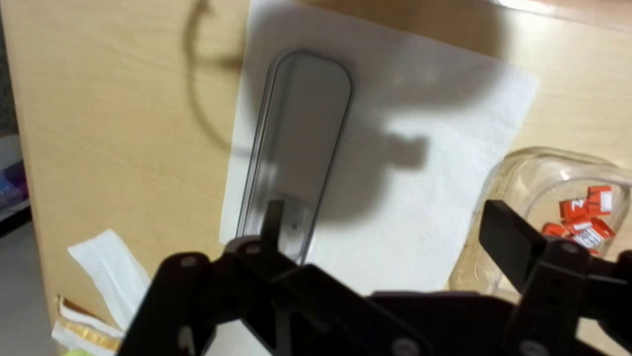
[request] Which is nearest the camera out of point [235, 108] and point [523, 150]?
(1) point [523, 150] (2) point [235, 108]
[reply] (1)
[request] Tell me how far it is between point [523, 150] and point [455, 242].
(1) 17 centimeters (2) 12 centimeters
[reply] (2)
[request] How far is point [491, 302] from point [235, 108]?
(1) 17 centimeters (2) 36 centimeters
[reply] (2)
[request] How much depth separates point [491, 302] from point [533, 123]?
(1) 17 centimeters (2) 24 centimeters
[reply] (2)
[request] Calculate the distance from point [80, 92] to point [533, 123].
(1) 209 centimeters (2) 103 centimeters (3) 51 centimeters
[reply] (3)
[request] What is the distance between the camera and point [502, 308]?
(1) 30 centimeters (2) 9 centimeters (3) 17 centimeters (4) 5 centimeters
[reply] (2)
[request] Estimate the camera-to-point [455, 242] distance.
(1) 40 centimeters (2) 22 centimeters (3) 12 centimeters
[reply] (1)
